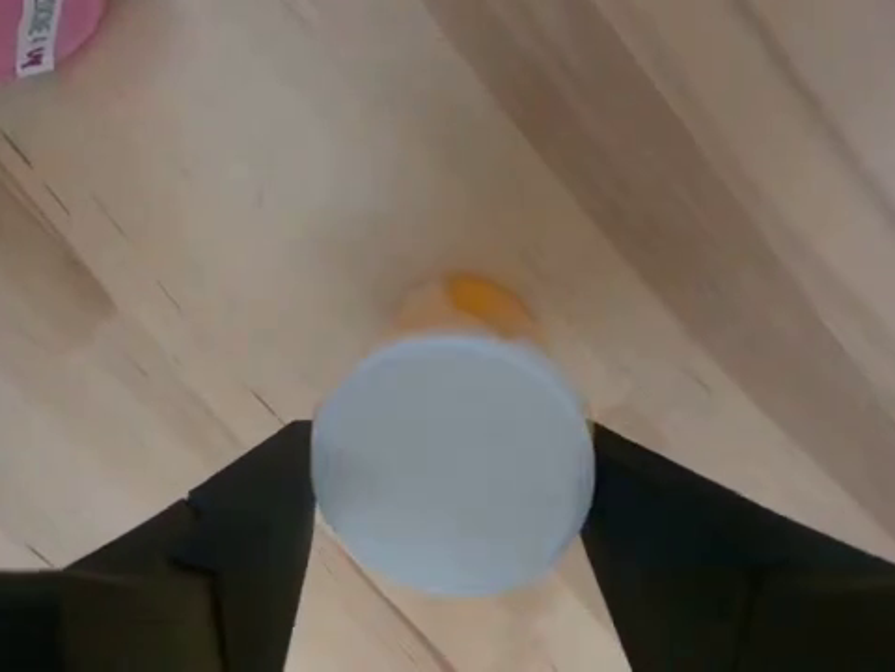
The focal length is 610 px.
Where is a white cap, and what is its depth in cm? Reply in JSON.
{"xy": [454, 463], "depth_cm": 9.1}
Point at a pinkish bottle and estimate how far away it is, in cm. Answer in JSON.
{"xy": [6, 40], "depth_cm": 13.1}
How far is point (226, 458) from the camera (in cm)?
17.8
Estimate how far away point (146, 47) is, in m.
0.147
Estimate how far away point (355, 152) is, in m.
0.147
